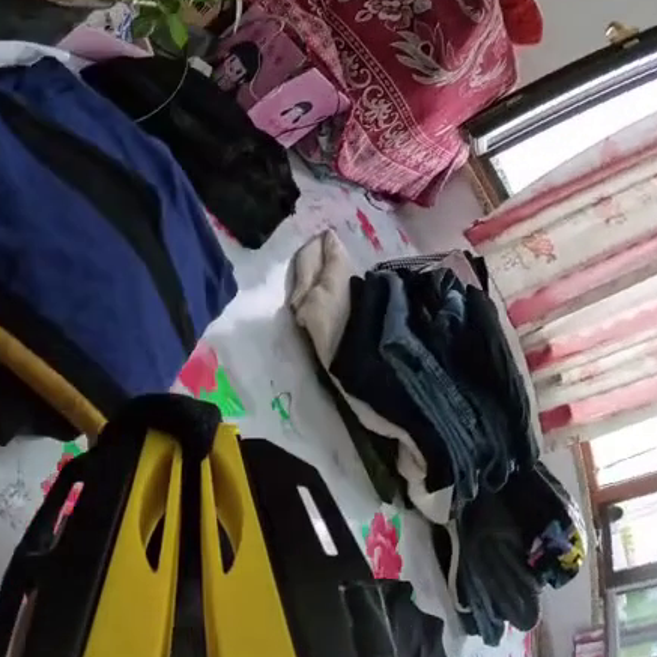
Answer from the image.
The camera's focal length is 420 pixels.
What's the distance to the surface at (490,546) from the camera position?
about 34.1 inches

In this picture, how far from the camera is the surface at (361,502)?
about 26.7 inches

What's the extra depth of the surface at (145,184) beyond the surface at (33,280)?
about 3.9 inches

